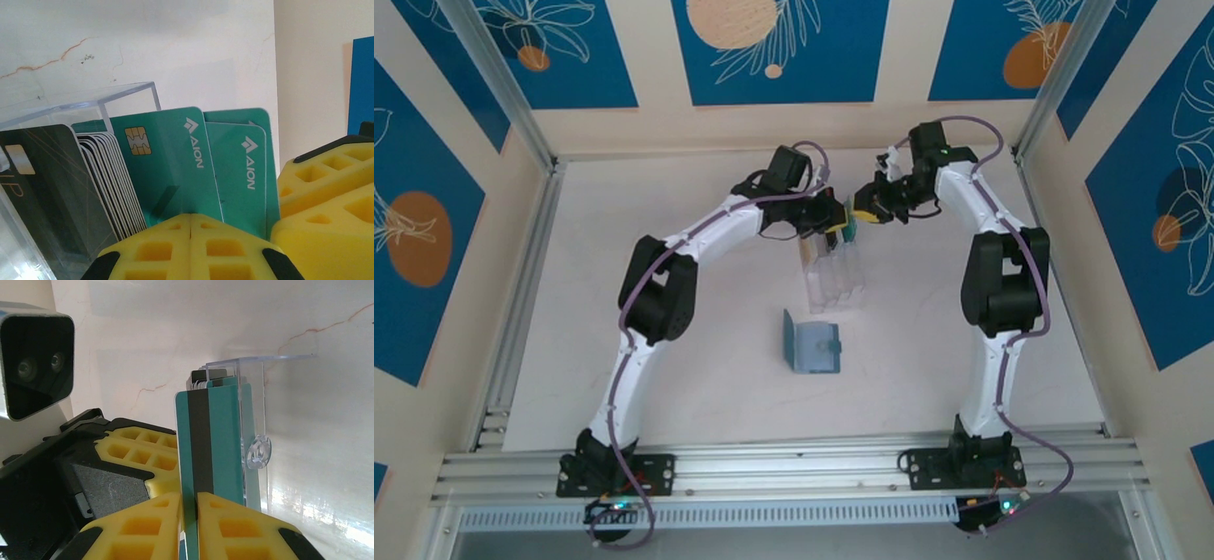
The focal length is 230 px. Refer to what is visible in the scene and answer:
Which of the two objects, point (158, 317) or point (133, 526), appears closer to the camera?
point (133, 526)

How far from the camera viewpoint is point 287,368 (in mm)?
185

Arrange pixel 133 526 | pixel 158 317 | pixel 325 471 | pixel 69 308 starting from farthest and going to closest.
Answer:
pixel 69 308 → pixel 158 317 → pixel 325 471 → pixel 133 526

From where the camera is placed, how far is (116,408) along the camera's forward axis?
445mm

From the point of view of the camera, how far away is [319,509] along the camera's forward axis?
0.189m

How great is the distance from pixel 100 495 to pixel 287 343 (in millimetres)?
171

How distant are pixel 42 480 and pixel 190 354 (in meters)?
0.204

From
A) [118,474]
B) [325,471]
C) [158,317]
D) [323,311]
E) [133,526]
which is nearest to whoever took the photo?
[133,526]

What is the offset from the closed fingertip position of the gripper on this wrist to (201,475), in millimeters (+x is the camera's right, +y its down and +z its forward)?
(5, -10, 3)

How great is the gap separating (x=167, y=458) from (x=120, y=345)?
32.3 centimetres

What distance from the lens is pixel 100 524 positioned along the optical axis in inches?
2.57

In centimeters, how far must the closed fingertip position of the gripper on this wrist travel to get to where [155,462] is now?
2.6

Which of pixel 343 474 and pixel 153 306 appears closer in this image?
pixel 343 474

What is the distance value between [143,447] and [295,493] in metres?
0.154

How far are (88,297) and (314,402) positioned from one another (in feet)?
1.480

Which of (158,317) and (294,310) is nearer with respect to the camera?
(294,310)

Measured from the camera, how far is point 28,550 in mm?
98

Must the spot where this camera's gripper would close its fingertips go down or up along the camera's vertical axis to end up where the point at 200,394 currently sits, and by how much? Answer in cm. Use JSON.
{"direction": "up", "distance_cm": 4.4}

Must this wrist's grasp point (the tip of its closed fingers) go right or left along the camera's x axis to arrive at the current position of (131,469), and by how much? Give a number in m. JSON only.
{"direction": "left", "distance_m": 0.025}

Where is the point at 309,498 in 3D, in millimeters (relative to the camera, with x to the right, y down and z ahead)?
(105, 67, 194)

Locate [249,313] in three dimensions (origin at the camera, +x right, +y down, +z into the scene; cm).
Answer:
(5.6, -9.3, 20.0)

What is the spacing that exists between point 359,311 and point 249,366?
84 millimetres

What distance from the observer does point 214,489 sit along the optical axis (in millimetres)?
100

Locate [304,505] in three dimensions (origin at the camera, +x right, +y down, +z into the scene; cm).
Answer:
(10.3, 7.4, 19.8)

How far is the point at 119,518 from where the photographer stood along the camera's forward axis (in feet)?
0.224

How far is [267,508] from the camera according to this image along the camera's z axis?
0.228 meters

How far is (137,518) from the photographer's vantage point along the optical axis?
2.78 inches
